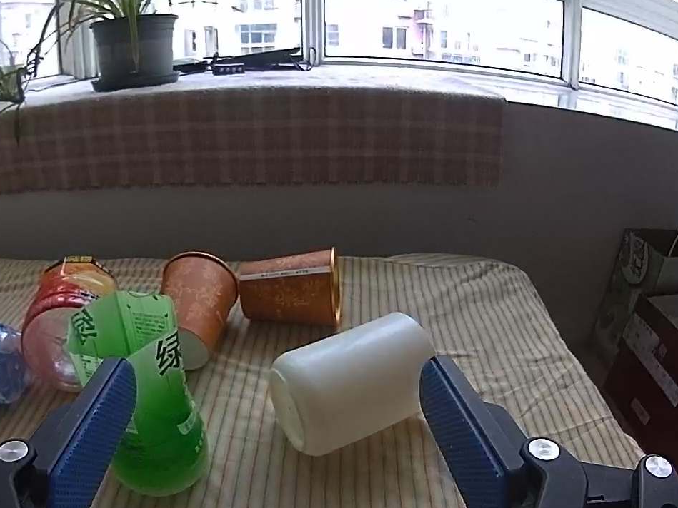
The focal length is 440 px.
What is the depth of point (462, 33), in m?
1.189
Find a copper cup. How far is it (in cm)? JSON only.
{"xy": [292, 288], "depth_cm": 37.2}
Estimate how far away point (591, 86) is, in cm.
119.1
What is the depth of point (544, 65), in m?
1.205
